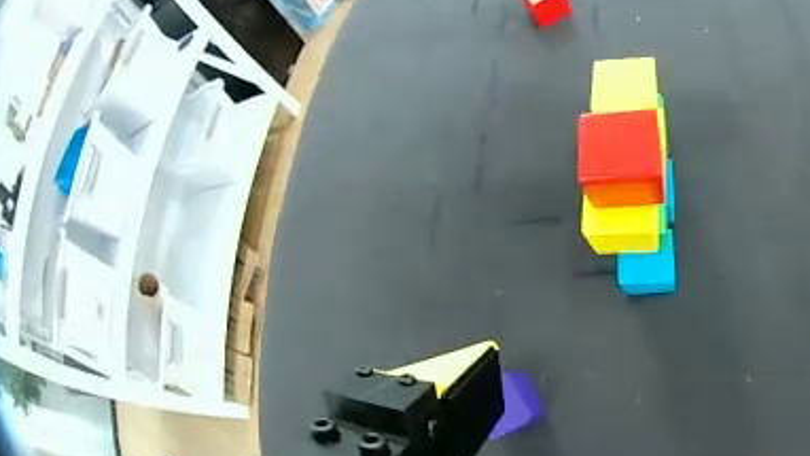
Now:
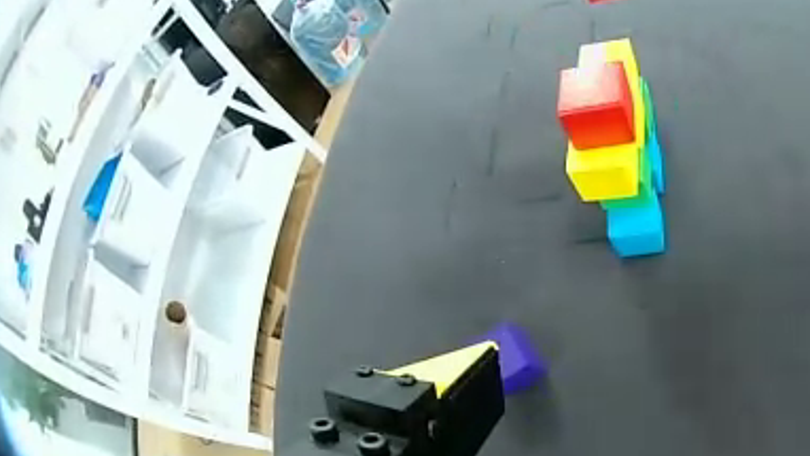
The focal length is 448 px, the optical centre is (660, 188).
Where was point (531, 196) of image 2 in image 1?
[526, 216]
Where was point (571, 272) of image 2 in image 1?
[574, 305]
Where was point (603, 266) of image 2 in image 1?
[608, 299]
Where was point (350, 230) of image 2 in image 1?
[328, 235]
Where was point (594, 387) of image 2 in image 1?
[600, 427]
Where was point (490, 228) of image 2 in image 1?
[483, 247]
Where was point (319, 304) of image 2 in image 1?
[299, 317]
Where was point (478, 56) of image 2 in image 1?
[465, 36]
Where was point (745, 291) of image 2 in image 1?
[756, 335]
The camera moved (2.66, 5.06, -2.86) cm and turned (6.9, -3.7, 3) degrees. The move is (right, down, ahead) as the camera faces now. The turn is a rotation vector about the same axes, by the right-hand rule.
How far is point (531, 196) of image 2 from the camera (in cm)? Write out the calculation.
In image 1: (526, 216)
Lens distortion: small
With the camera's turn undone = (526, 216) rotated by (-6.9, 3.7, -3) degrees = (558, 276)
Parallax in y = 276 - 196 = 80 px
Pixels from centre = 276 - 188 = 88 px
Depth = (focal length · move down - pixels from centre · move ahead) / parallax = (448 · 5.06 - 88 · (-2.86)) / 80 = (2266.88 - (-251.68)) / 80 = 2518.56 / 80 = 31.5 cm
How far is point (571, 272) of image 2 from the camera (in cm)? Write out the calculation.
In image 1: (574, 305)
Lens distortion: small
With the camera's turn undone = (574, 305) rotated by (-6.9, 3.7, -3) degrees = (609, 367)
Parallax in y = 367 - 272 = 95 px
Pixels from centre = 367 - 188 = 179 px
Depth = (focal length · move down - pixels from centre · move ahead) / parallax = (448 · 5.06 - 179 · (-2.86)) / 95 = (2266.88 - (-511.94)) / 95 = 2778.82 / 95 = 29.3 cm
